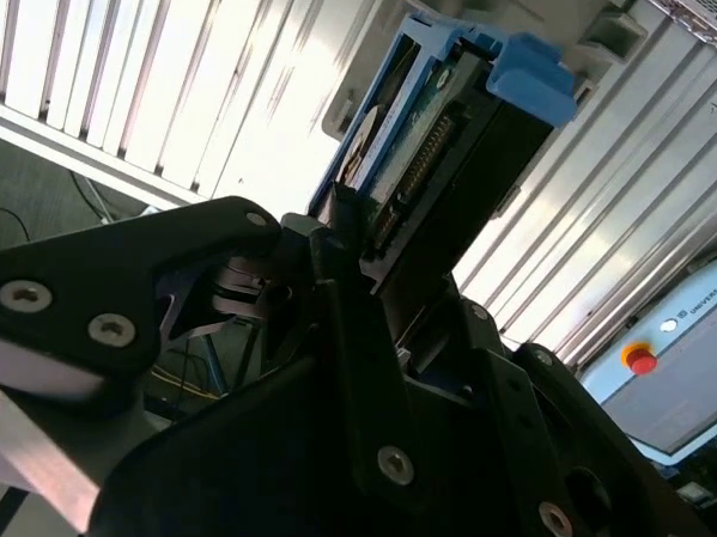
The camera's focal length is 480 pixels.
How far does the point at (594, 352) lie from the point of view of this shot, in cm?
60.5 centimetres
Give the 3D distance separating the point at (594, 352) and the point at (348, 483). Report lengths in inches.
24.6 inches
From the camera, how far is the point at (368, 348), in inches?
3.4 inches
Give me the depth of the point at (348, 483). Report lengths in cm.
6.2 centimetres
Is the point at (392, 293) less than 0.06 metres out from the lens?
Nope
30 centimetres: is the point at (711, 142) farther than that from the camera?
Yep
